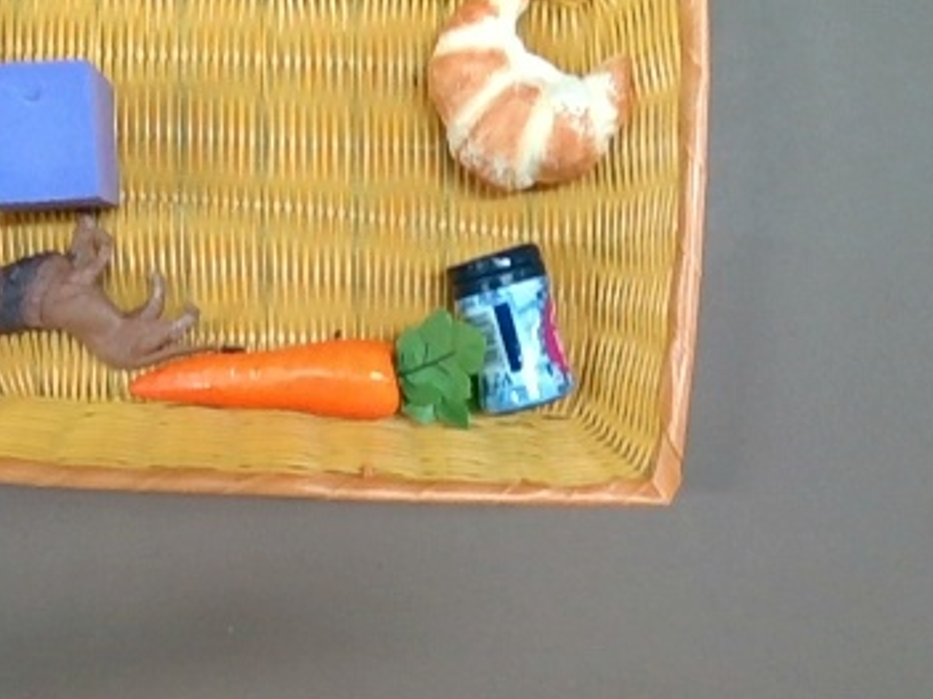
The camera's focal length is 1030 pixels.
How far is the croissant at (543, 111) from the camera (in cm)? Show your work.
Real span: about 9.5 cm
Endpoints: (437, 41), (603, 151)
Span in the image = sqrt((603 - 437)^2 + (151 - 41)^2) = 199 px
Distance = focal length * real span / span in the image = 1030 * 9.5 / 199 = 49.2 cm
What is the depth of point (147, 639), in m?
0.576
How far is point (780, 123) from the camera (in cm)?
52.6
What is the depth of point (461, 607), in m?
0.572
